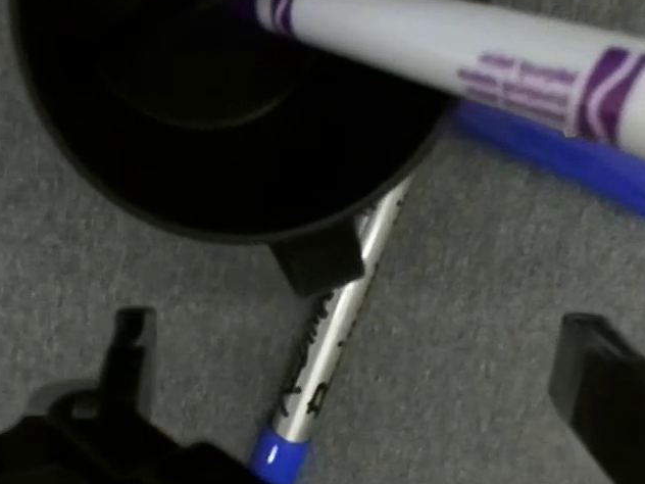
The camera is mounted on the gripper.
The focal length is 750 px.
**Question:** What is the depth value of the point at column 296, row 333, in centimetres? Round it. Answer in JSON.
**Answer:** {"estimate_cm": 27}

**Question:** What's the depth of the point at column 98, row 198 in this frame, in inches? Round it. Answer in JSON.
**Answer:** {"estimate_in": 9}

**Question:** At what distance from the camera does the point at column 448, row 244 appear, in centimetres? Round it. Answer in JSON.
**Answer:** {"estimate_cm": 27}

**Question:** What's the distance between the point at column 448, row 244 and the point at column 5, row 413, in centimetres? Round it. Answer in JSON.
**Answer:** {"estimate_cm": 17}

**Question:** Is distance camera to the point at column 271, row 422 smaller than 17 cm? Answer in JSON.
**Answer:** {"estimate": false}

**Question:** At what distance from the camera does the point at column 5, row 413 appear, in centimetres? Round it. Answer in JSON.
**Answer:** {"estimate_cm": 26}

